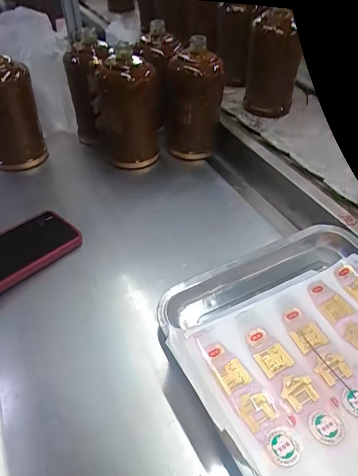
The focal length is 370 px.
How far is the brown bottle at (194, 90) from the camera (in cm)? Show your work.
Edge pixels: (197, 34), (192, 160)
Physical size ≈ 21.4 cm
Size in pixels = √((197 - 192)² + (160 - 34)²) = 126 px
Distance = focal length · physical size / size in pixels = 370 · 21.4 / 126 = 62.8 cm
